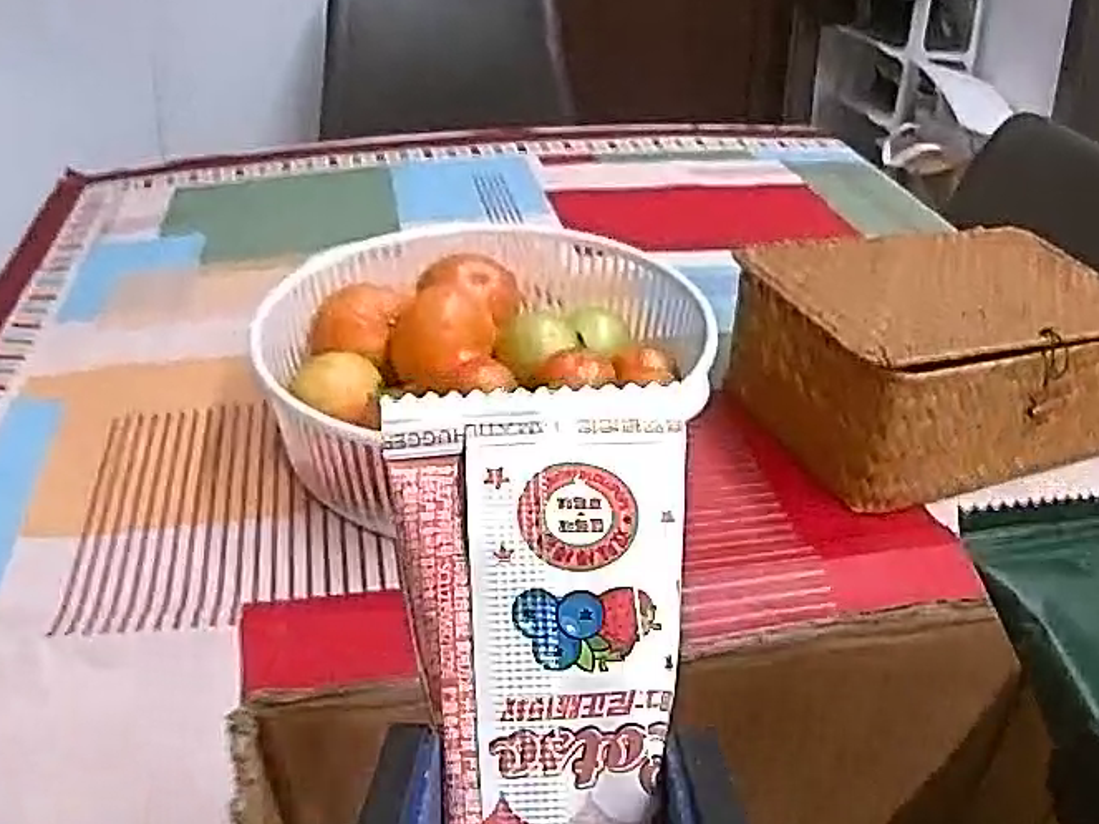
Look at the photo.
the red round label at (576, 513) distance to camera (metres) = 0.114
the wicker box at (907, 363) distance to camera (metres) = 0.478
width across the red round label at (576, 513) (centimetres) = 1.3
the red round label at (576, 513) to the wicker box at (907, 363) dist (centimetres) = 40.8
